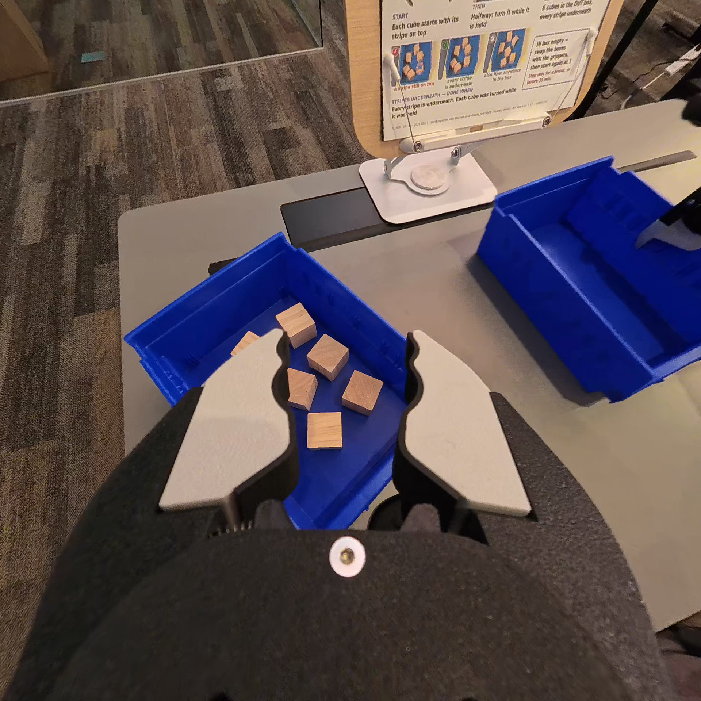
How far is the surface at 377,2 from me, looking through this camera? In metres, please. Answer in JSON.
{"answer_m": 0.292}

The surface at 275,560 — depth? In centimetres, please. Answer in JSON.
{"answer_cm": 4.9}

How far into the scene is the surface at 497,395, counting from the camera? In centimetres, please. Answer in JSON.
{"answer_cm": 9.1}

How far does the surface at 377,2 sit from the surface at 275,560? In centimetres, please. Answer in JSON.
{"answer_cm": 45.3}

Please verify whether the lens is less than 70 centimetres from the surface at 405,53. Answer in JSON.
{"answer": true}

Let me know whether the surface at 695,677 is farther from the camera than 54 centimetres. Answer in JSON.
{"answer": false}

